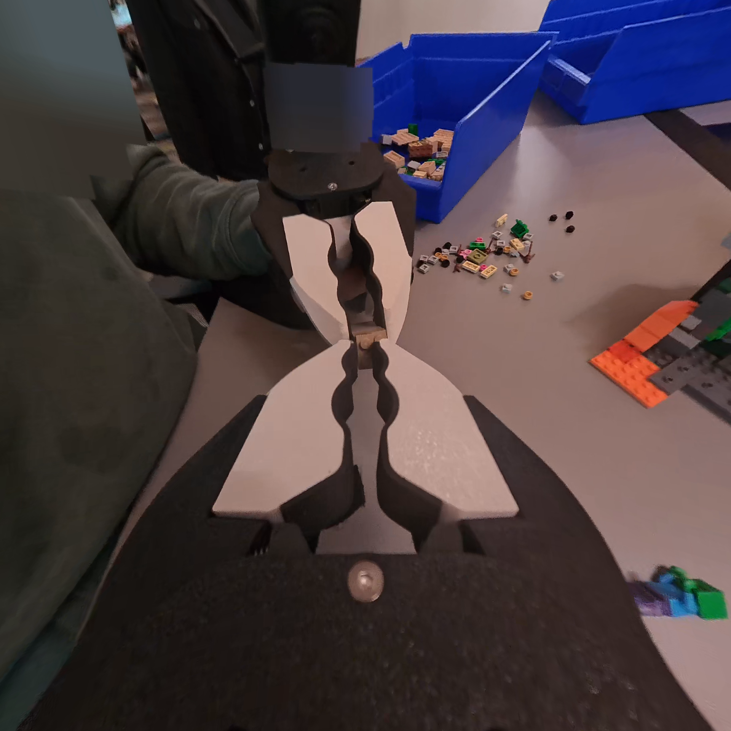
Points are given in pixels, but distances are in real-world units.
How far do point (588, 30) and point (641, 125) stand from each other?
22.9 centimetres

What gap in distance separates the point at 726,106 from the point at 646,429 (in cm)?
56.6

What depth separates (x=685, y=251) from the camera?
292 millimetres

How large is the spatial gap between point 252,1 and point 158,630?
5.899ft

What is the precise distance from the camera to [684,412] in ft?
0.689

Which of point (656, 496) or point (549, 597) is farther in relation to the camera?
point (656, 496)

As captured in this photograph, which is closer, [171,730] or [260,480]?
[171,730]

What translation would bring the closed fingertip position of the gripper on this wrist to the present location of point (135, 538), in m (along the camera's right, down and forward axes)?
(-0.044, 0.042, -0.085)

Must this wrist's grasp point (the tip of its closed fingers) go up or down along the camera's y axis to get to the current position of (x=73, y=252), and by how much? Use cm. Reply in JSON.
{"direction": "up", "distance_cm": 7.1}

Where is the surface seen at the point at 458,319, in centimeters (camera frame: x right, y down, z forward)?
(8.5, -4.2, 28.2)

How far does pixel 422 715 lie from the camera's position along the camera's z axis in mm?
38

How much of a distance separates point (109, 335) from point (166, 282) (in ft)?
0.790

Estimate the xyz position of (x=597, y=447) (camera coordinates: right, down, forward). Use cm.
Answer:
(15.5, 5.5, 20.5)

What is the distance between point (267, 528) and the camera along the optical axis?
0.062 m

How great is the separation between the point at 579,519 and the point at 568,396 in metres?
0.197

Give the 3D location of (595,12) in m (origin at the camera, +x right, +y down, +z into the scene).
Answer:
(0.368, -0.565, 0.491)

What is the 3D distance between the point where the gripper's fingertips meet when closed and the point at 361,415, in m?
0.108

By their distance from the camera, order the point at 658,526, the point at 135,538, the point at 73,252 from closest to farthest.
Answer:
the point at 135,538 → the point at 658,526 → the point at 73,252

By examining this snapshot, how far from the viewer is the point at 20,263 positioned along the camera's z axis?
0.187 metres

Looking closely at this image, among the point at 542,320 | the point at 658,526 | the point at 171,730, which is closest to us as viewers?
the point at 171,730

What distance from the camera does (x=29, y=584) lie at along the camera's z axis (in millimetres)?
178

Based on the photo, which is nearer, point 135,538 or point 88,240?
point 135,538

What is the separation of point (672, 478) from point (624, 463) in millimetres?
25

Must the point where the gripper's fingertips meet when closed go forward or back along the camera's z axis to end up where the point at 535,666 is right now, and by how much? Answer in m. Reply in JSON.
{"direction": "back", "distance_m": 0.103}

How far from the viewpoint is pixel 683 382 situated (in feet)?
0.702

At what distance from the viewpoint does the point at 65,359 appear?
197 millimetres

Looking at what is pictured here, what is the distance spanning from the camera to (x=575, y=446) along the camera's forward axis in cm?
20.7
